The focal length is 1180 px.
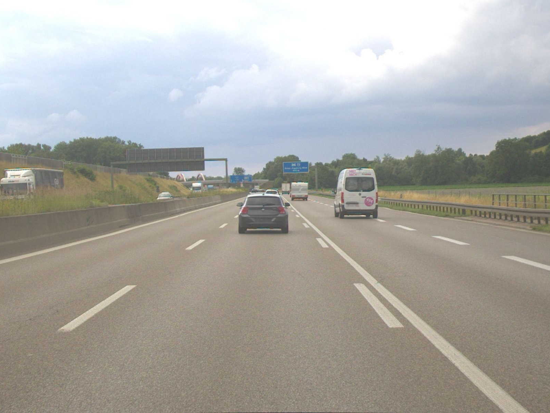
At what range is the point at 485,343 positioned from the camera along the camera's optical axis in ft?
38.6

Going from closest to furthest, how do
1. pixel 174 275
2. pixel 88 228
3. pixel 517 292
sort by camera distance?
1. pixel 517 292
2. pixel 174 275
3. pixel 88 228

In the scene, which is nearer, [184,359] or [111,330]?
[184,359]

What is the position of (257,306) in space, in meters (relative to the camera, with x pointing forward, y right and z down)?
(15.59, -0.22, 1.31)

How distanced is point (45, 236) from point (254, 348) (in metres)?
21.9

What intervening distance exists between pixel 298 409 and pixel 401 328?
502cm

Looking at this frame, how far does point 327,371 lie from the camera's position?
10.1 meters

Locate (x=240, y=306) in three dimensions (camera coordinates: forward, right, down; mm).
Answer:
(15551, -449, 1310)

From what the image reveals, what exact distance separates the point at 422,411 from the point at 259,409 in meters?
1.15

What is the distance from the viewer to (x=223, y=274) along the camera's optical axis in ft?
69.9

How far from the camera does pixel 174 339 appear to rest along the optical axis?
39.8 ft

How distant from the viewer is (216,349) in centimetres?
1139

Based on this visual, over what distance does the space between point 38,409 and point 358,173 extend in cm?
5278

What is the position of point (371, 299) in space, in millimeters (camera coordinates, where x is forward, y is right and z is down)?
(16643, 1356, 1301)

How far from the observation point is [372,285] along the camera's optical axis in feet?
61.9

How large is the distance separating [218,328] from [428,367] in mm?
3541

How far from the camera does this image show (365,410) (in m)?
8.19

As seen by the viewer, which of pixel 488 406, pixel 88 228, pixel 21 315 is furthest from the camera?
pixel 88 228

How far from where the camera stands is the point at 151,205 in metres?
58.6

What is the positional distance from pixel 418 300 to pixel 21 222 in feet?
51.8

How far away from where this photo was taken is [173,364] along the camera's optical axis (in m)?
10.3

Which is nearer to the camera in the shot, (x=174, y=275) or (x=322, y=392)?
(x=322, y=392)

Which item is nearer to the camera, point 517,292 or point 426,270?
point 517,292
